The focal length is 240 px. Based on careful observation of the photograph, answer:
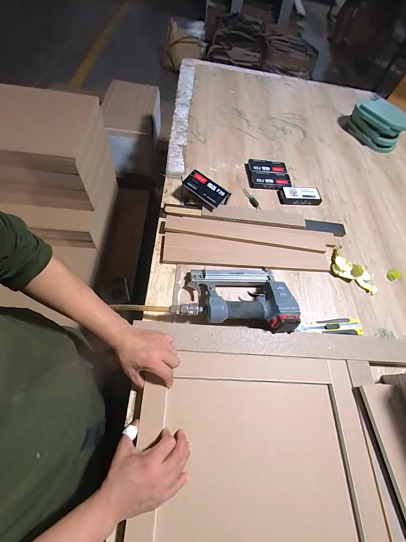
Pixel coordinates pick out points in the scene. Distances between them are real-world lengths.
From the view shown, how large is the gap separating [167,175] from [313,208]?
451mm

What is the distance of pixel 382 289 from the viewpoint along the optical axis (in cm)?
59.1

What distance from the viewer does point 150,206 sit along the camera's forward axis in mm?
1921

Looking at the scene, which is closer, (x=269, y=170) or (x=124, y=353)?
(x=124, y=353)

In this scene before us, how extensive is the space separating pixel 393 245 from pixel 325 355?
1.267ft

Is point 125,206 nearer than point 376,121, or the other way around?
point 376,121

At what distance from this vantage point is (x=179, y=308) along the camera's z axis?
483 millimetres

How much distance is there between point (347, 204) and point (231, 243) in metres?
0.383

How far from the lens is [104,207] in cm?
157.4

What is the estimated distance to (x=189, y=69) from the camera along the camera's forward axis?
110.1 cm

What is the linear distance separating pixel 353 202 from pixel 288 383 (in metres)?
0.552

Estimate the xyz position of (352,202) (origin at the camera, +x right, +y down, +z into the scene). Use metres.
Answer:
(0.438, -0.200, 0.696)

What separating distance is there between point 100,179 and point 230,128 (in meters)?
0.964

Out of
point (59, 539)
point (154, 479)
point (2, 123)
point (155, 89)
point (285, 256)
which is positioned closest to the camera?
point (59, 539)

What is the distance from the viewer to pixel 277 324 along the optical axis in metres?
0.469

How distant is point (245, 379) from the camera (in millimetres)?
457

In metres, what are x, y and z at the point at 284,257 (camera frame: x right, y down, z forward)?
(0.205, -0.035, 0.599)

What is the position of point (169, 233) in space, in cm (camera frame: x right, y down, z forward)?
(-8.6, -9.6, 61.6)

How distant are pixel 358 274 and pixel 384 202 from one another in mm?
279

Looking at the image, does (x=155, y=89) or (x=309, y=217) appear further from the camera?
(x=155, y=89)

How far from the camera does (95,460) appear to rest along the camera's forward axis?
1.451ft

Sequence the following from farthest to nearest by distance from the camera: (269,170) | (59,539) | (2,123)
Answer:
1. (2,123)
2. (269,170)
3. (59,539)

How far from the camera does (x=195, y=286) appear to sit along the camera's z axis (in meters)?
0.536
